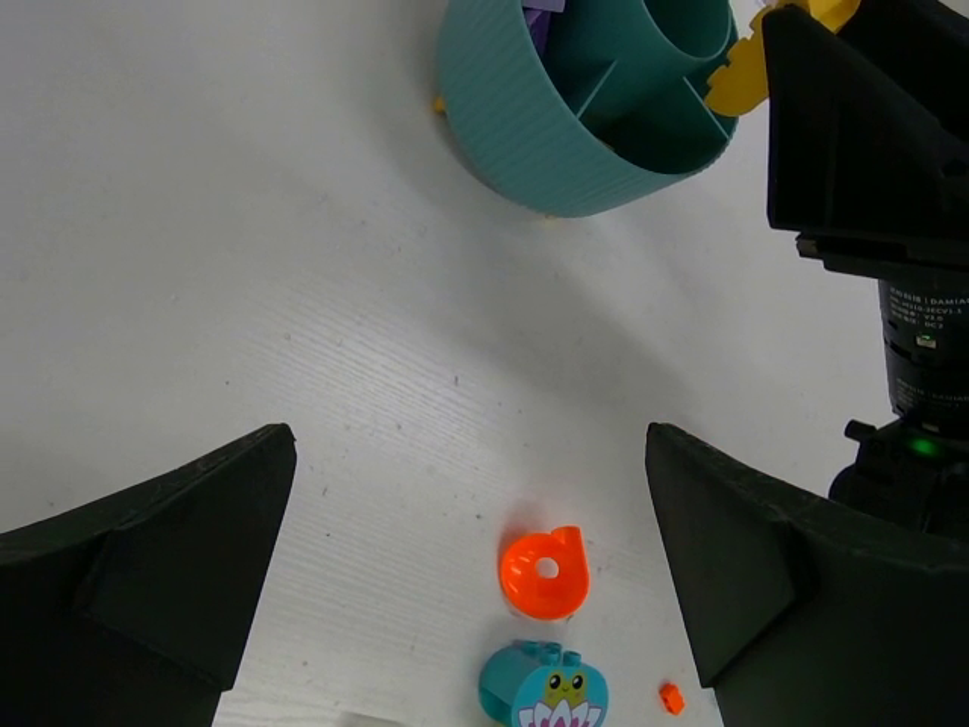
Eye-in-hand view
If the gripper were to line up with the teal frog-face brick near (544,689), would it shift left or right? right
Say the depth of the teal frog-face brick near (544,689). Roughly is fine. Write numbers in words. twenty-nine centimetres
